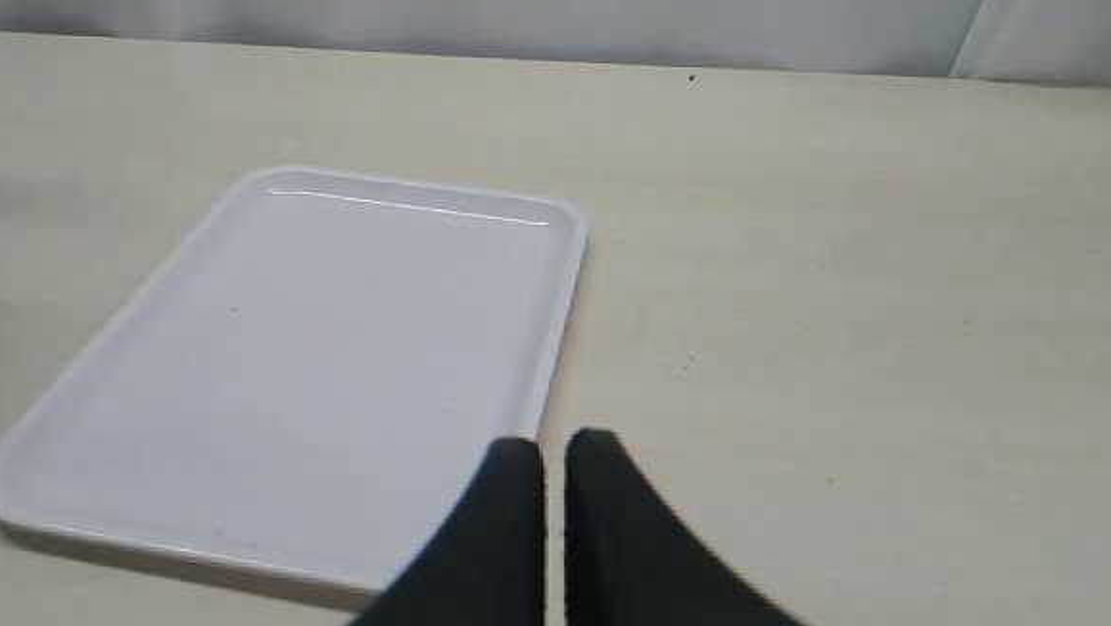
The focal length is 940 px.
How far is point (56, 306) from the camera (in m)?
0.443
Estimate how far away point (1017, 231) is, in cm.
51.6
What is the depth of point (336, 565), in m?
0.327
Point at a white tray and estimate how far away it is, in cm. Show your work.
Position in the image: (294, 398)
Opposite edges: (100, 333), (541, 409)
Size in the image = sqrt((541 - 100)**2 + (409 - 333)**2) = 448 px
Real size ~ 19.6 cm
Depth = focal length * real size / size in the image = 940 * 19.6 / 448 = 41.1 cm
